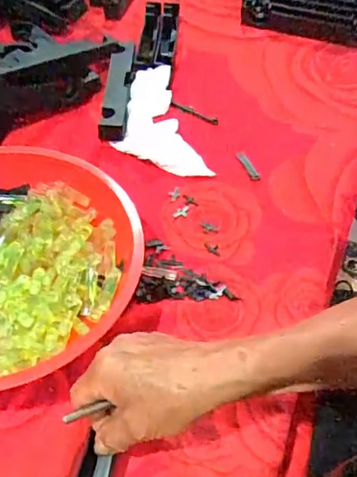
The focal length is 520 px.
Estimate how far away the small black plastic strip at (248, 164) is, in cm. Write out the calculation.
Opposite edges: (238, 152), (258, 180)
Physical size: about 3.8 cm
Size in the image = sqrt((258 - 238)^2 + (180 - 152)^2) = 34 px
Distance from the camera = focal length * physical size / size in the image = 520 * 3.8 / 34 = 58.1 cm
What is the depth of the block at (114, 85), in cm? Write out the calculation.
Opposite edges: (122, 42), (110, 141)
Physical size: about 12.7 cm
Size in the image = sqrt((122 - 110)^2 + (141 - 42)^2) = 100 px
Distance from the camera = focal length * physical size / size in the image = 520 * 12.7 / 100 = 66.0 cm
